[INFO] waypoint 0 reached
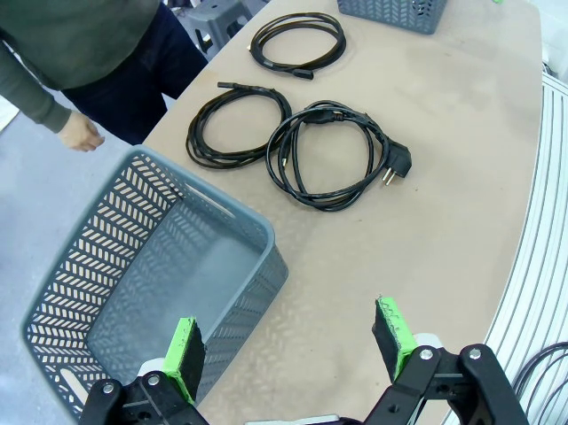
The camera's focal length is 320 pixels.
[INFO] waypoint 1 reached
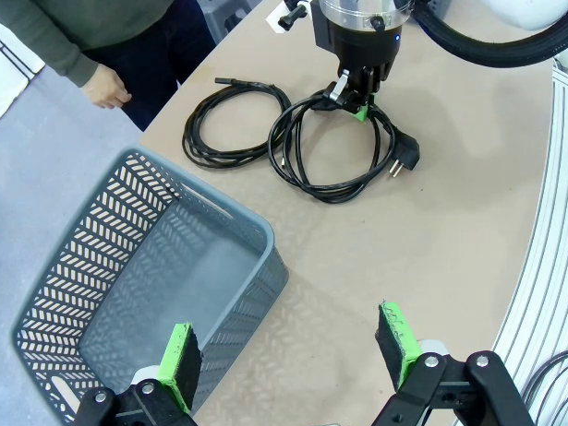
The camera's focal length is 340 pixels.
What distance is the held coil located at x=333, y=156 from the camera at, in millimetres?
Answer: approx. 435 mm
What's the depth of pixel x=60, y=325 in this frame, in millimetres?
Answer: approx. 366 mm
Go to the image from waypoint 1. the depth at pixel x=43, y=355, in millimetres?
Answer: approx. 325 mm
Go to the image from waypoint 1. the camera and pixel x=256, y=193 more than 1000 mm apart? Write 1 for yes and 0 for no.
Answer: 0
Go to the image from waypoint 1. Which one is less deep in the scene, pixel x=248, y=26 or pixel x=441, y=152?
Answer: pixel x=441, y=152
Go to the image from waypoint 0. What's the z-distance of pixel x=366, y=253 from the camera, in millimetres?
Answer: approx. 379 mm
